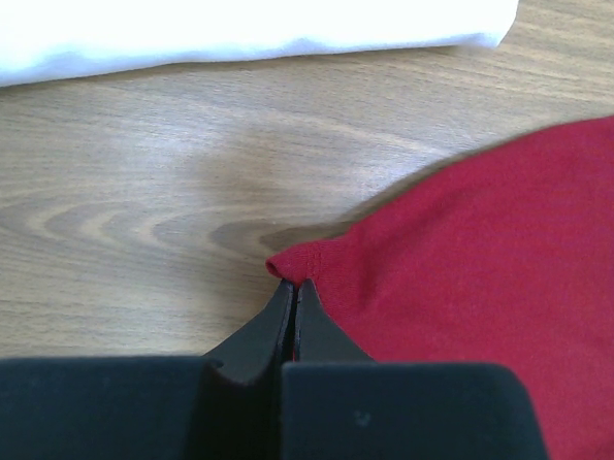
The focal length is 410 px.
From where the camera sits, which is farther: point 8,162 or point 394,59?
point 394,59

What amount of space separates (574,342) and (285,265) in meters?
0.184

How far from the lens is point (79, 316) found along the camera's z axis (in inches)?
7.32

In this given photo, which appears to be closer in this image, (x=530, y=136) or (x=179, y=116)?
(x=179, y=116)

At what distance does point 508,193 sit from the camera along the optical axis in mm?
209

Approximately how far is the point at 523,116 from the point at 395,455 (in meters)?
0.225

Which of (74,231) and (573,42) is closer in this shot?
(74,231)

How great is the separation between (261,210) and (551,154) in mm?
155

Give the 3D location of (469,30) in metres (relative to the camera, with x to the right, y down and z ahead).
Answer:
(0.068, -0.084, 0.169)

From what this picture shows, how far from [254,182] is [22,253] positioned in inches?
4.20

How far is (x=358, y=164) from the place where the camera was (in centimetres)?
19.9

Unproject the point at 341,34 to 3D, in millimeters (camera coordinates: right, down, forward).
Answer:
(14, -78, 162)

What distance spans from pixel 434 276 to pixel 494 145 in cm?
7.6

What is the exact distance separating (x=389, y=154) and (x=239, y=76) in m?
0.080

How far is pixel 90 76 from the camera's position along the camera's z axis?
0.173m

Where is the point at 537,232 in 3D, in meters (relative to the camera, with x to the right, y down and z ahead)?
(0.126, 0.001, 0.217)

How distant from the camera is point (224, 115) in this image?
0.606ft

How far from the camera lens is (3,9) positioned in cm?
13.6

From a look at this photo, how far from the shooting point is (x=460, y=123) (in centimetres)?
20.5

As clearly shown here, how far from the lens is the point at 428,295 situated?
20.9 centimetres

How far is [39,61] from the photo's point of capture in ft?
0.491
